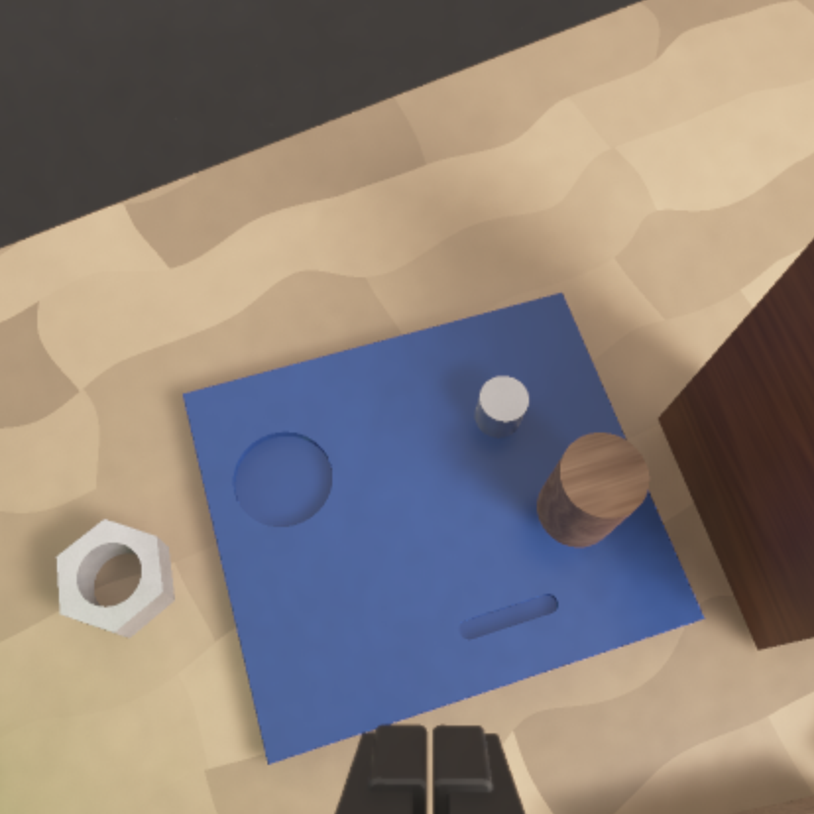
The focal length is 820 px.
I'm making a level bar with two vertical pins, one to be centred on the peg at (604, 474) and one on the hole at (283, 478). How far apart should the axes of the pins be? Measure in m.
0.122
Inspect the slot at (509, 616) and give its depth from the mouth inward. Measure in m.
0.003
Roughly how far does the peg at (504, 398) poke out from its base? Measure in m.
0.020
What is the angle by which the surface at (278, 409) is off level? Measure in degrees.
0
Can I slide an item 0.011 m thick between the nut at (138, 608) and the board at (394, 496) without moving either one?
yes
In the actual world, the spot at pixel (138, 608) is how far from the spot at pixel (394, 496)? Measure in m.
0.108
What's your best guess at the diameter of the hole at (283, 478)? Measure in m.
0.041
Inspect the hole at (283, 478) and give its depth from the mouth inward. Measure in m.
0.005
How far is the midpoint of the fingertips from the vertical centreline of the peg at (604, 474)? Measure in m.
0.117
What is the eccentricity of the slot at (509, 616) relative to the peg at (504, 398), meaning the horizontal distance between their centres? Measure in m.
0.085
